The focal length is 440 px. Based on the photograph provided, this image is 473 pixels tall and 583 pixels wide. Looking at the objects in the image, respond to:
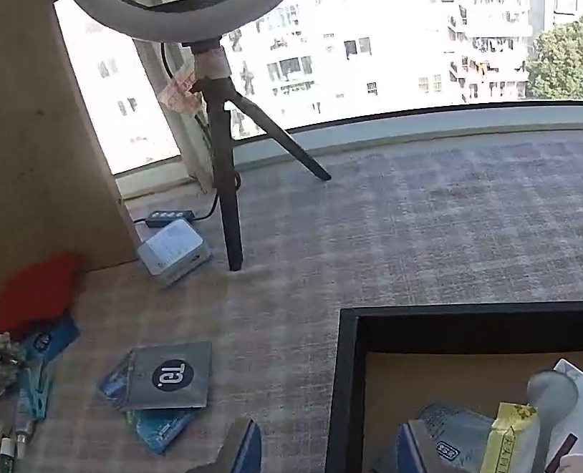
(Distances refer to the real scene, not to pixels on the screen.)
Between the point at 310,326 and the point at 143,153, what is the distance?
1.256ft

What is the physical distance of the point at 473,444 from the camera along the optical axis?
0.237 m

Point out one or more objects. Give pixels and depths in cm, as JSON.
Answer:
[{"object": "black tray", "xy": [349, 412], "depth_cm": 25.9}, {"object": "grey pouch", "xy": [173, 376], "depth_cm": 35.7}, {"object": "grey spoon", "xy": [549, 398], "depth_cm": 23.3}]

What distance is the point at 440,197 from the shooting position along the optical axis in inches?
18.11

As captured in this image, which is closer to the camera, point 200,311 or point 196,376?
point 196,376

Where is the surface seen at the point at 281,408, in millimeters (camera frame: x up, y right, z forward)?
(-132, -9, 324)

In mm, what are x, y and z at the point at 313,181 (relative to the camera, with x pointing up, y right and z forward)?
(67, 26, 529)

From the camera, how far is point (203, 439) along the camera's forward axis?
0.317 m

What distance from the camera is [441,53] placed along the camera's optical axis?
0.508 metres

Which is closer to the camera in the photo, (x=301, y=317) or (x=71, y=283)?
(x=301, y=317)

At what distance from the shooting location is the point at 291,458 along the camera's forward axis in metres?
0.290

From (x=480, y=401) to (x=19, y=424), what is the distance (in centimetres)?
42.6

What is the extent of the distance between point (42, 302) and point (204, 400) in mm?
248

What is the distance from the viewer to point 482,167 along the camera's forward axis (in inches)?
19.07

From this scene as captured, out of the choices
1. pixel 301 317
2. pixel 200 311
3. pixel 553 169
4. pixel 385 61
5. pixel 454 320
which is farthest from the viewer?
pixel 385 61

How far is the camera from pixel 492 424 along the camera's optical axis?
0.224m

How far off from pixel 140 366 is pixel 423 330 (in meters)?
0.245

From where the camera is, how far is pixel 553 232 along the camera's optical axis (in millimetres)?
388
